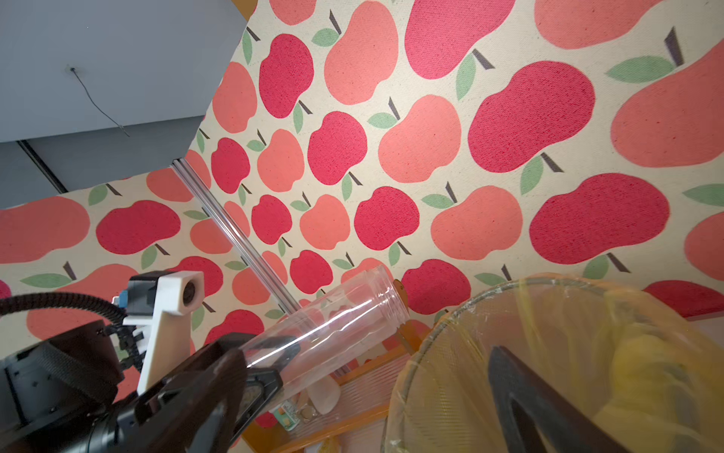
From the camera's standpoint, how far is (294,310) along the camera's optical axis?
0.910 metres

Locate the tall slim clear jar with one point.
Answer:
[333,329]

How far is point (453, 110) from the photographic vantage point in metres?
0.486

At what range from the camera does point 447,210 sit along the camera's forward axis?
0.556m

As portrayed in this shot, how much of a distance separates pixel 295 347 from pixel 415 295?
523mm

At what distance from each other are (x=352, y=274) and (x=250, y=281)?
39.2 centimetres

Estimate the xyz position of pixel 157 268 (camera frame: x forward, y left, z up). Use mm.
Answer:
(717, 588, -133)

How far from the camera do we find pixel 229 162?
815 mm

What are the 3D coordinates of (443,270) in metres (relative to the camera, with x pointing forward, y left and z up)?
(0.610, -0.193, -0.116)

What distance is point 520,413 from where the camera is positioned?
0.273 feet

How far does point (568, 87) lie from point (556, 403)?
0.490 metres

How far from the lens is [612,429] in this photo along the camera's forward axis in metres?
0.158

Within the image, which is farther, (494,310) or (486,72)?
(486,72)

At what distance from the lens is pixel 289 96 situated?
635 mm

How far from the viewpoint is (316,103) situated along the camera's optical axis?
2.003 ft

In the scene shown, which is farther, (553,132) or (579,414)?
(553,132)

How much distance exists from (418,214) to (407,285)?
19.4 cm

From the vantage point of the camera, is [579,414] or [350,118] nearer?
[579,414]
